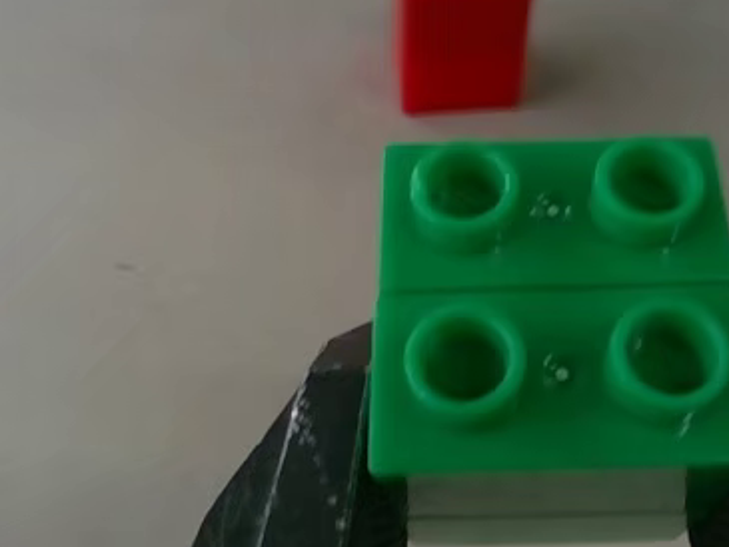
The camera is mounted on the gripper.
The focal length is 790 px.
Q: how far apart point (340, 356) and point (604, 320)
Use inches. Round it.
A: around 1 inch
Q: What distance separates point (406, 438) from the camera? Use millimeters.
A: around 67 millimeters
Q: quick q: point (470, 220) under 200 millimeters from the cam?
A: yes
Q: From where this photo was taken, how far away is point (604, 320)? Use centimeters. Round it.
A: around 7 centimeters
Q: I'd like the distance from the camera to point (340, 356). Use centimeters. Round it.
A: around 8 centimeters
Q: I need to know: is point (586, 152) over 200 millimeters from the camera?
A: no
